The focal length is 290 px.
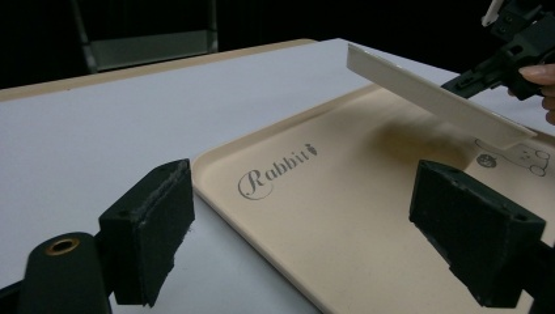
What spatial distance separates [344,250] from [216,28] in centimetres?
190.6

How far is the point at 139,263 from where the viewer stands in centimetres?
6.4

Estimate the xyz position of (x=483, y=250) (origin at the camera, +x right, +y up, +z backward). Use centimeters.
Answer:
(5.2, -2.3, -7.0)

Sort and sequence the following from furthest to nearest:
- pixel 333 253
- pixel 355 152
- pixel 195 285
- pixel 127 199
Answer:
pixel 355 152, pixel 333 253, pixel 195 285, pixel 127 199

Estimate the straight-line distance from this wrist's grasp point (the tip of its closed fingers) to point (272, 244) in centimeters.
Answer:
9.9

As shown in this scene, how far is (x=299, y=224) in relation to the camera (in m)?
0.213

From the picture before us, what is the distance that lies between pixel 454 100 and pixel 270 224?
7.67 inches

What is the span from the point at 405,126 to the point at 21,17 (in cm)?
137.8

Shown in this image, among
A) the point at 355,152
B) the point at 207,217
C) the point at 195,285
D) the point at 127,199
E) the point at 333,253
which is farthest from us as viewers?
the point at 355,152

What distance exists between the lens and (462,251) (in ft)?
0.253

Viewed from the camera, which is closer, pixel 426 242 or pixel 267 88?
pixel 426 242

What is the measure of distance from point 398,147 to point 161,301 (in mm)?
269

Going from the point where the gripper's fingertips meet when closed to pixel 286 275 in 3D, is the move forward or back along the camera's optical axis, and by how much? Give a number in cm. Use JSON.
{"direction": "forward", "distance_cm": 6.1}

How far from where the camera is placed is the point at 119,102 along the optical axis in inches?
13.49

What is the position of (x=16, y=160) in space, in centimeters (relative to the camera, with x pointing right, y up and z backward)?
(-22.7, -0.3, -24.5)

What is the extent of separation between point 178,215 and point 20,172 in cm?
24.0

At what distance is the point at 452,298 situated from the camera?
17.6 cm

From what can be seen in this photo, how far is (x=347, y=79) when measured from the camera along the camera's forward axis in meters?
0.478

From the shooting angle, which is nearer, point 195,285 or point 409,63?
point 195,285

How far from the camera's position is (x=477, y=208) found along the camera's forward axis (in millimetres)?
72

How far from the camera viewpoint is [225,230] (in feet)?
0.681

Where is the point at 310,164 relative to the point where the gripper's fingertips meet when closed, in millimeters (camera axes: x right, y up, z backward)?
(22, 1, -162)

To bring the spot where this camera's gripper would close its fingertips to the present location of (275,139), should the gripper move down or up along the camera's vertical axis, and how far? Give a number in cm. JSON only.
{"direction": "up", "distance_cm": 2.6}

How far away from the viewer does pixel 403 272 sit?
0.617ft

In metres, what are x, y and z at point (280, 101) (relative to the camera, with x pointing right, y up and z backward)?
(0.004, 0.076, -0.389)

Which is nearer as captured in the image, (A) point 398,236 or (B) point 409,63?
(A) point 398,236

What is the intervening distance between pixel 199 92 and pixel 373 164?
0.245 metres
